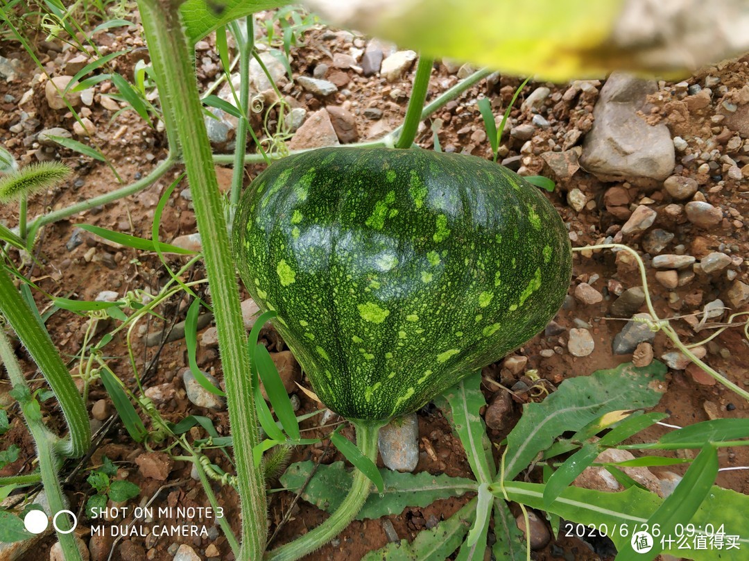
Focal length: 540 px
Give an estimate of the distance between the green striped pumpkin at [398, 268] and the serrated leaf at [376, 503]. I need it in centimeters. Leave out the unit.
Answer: 13.8
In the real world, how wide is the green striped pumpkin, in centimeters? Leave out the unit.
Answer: 16.1
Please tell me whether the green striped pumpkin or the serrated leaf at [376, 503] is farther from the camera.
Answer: serrated leaf
